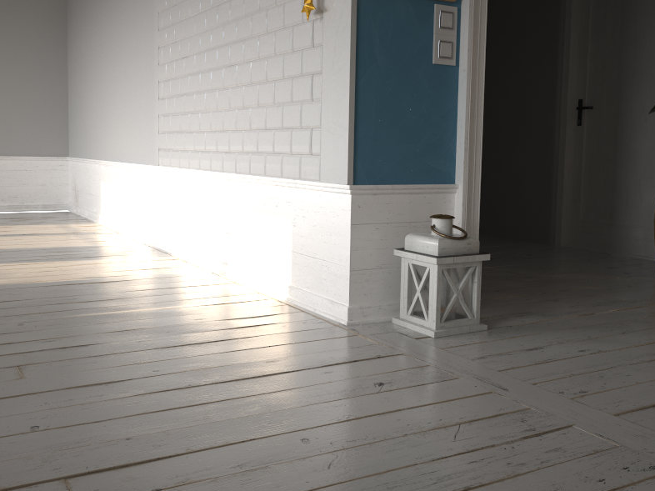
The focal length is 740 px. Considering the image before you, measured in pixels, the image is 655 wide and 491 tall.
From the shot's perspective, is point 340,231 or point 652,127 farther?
point 652,127

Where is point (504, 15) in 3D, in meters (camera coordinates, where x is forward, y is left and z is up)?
(6.24, -1.52, 1.98)

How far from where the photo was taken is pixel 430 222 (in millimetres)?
3314

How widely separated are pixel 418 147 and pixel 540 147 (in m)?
3.07

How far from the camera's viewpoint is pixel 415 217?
10.7 ft

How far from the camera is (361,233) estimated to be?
10.3 ft

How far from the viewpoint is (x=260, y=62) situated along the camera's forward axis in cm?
374

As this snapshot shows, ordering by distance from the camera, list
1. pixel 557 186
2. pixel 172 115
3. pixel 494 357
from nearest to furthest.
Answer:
pixel 494 357, pixel 172 115, pixel 557 186

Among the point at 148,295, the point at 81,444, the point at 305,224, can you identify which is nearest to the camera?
the point at 81,444

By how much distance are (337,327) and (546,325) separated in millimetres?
913

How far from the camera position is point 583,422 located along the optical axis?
2.06m

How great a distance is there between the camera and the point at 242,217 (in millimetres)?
4087

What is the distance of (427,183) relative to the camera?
3.28 metres

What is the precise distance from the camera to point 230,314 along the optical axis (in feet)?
10.8

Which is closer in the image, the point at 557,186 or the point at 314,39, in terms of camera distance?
the point at 314,39

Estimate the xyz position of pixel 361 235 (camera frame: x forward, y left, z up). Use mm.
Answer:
(3137, -144, 43)

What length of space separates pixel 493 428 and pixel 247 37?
260 centimetres

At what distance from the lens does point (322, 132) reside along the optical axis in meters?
3.23

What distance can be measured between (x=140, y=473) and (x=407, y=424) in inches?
28.3

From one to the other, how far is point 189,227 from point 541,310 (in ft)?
7.85

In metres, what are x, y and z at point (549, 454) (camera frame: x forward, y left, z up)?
(1.85, -0.55, -0.52)

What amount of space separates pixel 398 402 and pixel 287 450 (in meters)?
0.47

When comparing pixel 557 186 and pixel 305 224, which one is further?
pixel 557 186
